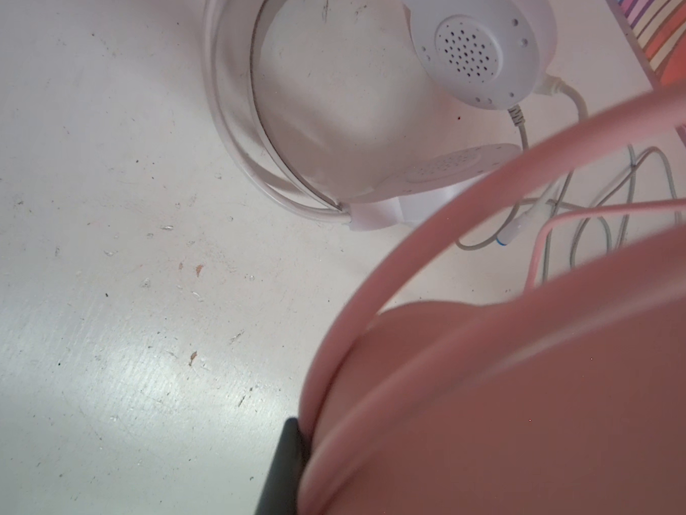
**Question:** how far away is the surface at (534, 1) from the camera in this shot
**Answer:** Approx. 20.1cm.

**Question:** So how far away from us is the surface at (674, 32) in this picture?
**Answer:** Approx. 43.4cm.

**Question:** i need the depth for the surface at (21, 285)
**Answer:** Approx. 18.5cm.

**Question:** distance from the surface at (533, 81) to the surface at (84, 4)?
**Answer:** Approx. 27.5cm.

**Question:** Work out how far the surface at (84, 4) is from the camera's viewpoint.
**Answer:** Approx. 17.2cm.

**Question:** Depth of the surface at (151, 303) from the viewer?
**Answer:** Approx. 22.4cm.

